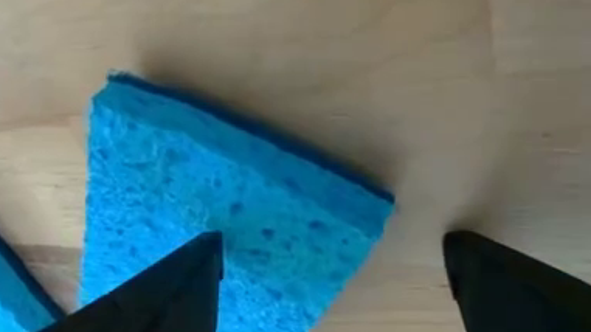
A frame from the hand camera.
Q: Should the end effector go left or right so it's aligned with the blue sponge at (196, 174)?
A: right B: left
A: B
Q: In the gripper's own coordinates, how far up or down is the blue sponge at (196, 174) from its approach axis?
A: 0.019 meters up
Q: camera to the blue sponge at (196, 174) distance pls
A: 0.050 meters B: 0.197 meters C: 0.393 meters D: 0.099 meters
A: D
